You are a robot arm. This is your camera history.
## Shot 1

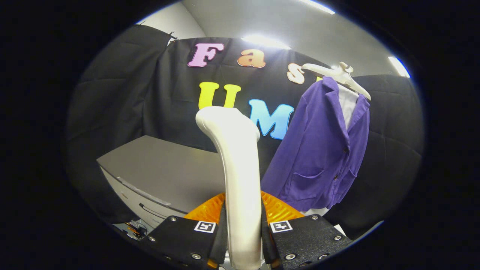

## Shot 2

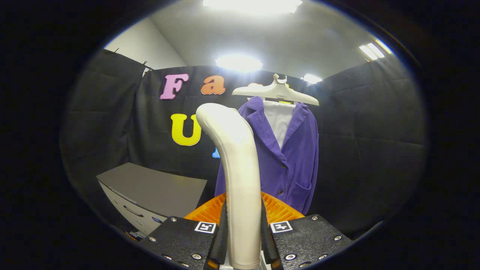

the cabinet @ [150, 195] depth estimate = 31 cm
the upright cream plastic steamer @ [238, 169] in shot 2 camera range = 11 cm
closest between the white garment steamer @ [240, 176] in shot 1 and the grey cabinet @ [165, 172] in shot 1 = the white garment steamer
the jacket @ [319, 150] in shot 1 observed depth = 35 cm
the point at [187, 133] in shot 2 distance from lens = 99 cm
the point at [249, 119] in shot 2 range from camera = 43 cm
